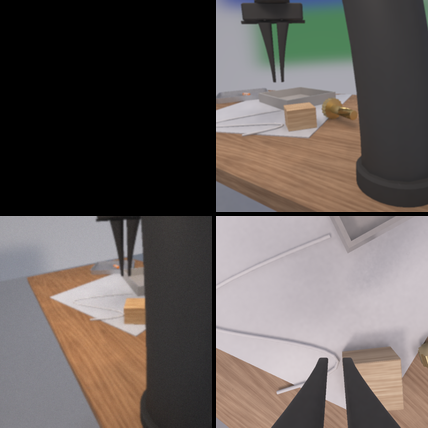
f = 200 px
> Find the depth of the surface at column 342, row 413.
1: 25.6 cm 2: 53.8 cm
1
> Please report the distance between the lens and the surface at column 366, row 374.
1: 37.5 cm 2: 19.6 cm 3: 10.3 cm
2
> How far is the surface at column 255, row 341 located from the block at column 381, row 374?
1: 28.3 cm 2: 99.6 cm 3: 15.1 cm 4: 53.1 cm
3
